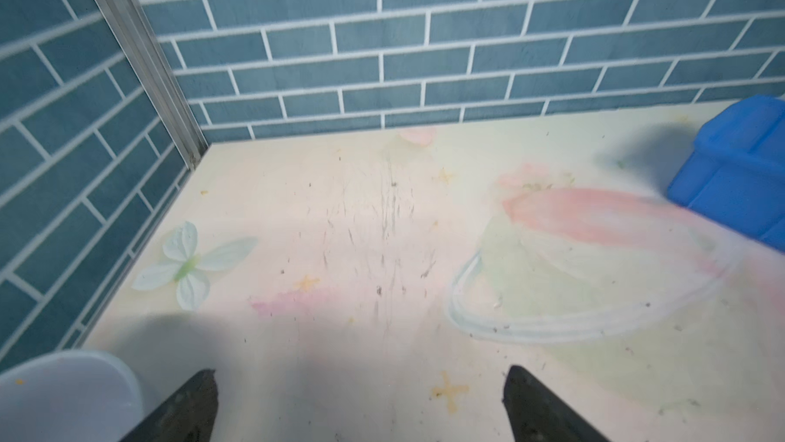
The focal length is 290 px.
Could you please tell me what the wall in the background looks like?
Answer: Blue-grey brick-style tiles, pale lines
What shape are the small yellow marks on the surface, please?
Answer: Cross-like, with four points
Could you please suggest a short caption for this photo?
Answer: Gripper above a patterned tabletop
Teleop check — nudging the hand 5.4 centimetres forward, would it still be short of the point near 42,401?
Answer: No
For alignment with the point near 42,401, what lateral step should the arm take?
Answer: Left: 17.7 centimetres
